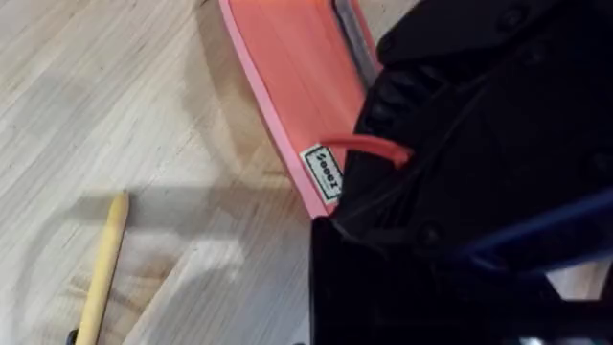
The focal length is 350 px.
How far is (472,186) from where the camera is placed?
10.0 centimetres

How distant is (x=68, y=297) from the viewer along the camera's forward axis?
20.5 cm

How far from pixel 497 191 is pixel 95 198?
0.722ft

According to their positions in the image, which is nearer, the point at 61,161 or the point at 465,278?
the point at 465,278

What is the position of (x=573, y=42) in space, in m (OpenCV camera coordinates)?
(0.070, -0.034, 0.090)

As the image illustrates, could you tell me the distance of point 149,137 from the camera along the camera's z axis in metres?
0.231

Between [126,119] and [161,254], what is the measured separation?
9.1 centimetres

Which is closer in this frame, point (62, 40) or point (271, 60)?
point (271, 60)

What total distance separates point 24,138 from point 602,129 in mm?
274

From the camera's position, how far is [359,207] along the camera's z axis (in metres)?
0.127

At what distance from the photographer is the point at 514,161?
92 mm

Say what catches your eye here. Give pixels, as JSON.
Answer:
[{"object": "thin pink cord", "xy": [369, 144]}]

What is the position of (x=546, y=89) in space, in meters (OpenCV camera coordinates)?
(0.064, -0.023, 0.091)

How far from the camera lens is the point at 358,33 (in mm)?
158

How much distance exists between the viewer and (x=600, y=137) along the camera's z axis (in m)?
0.079

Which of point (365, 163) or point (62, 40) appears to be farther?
point (62, 40)

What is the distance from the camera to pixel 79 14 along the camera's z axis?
0.233 m

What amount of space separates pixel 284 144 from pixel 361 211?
3.15 inches
